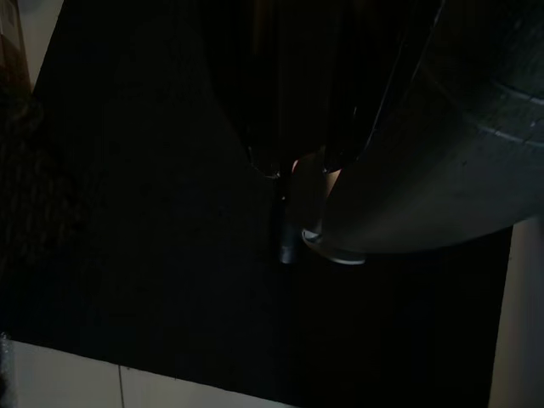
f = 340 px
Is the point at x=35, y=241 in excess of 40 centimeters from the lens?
yes

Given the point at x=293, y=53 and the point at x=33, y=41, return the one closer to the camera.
the point at x=293, y=53

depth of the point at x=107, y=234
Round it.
57 centimeters

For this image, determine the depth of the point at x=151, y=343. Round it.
56 centimeters

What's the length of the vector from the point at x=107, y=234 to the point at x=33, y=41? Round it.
38 centimeters

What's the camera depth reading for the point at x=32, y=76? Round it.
59 centimeters

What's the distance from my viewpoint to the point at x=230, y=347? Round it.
56 centimeters

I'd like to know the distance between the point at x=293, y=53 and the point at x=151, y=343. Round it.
55 centimeters

